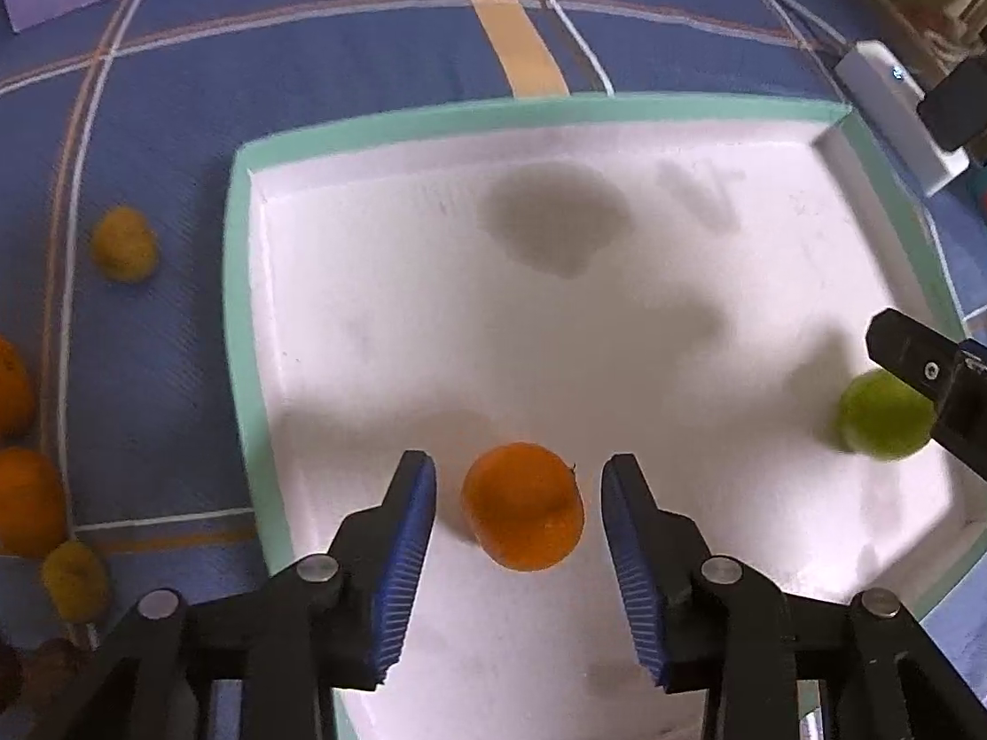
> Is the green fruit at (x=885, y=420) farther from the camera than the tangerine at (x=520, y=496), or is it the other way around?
That would be the green fruit.
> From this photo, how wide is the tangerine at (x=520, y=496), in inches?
Best guess: 1.1 in.
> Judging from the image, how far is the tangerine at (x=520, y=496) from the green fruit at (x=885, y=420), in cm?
Straight line: 14.2 cm.
